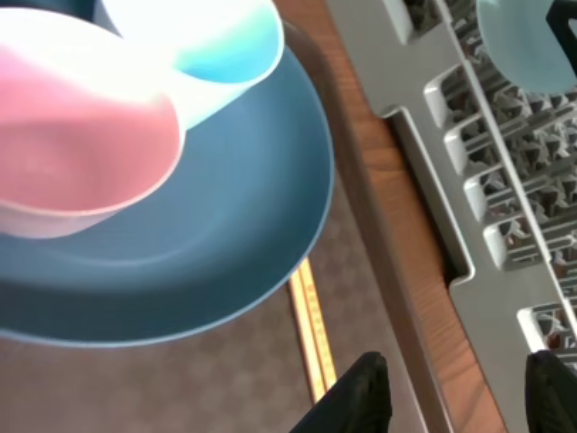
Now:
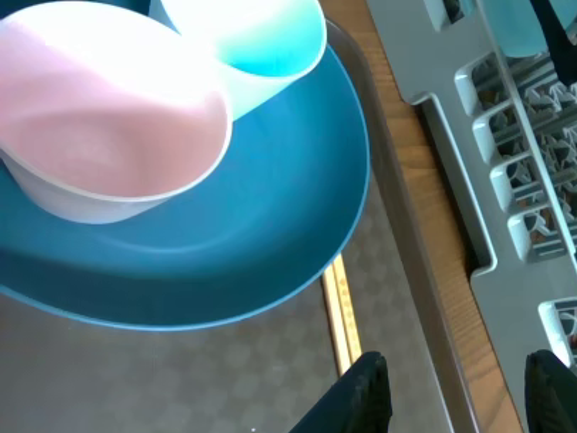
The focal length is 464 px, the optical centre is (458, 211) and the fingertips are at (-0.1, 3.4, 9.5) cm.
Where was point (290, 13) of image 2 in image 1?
[245, 17]
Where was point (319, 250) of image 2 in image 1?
[283, 257]
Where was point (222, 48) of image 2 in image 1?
[174, 55]
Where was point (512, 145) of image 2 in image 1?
[483, 152]
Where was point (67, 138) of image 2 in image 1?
[8, 151]
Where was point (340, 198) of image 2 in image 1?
[303, 203]
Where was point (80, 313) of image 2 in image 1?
[29, 332]
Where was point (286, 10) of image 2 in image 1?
[240, 14]
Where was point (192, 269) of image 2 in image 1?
[148, 281]
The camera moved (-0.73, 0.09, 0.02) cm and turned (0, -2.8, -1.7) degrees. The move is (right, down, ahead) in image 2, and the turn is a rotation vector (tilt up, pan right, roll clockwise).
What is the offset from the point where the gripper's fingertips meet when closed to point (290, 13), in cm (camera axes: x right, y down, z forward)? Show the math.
Same point in image 1: (245, 17)
Lens distortion: small, but the shift is too small to rely on once the turn is undone
Estimated depth ≈ 24.2 cm
Right of the camera = (x - centre x) × depth / focal length = (290 - 458) × 24.2 / 464 = -8.8 cm
Down from the camera = (y - centre y) × depth / focal length = (13 - 211) × 24.2 / 464 = -10.3 cm
Offset = (right, down, depth) - fingertips = (-8.8, -10.3, 24.2) - (-0.1, 3.4, 9.5) = (-8.7, -13.7, 14.7) cm
Would the fingertips close on that exact spot? no
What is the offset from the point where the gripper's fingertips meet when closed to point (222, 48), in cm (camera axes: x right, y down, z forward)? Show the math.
Same point in image 1: (174, 55)
Lens distortion: small, but the shift is too small to rely on once the turn is undone
Estimated depth ≈ 26.7 cm
Right of the camera ≈ -13.7 cm
Down from the camera ≈ -9.5 cm
Offset = (right, down, depth) - fingertips = (-13.7, -9.5, 26.7) - (-0.1, 3.4, 9.5) = (-13.6, -12.9, 17.2) cm
Would the fingertips close on that exact spot? no
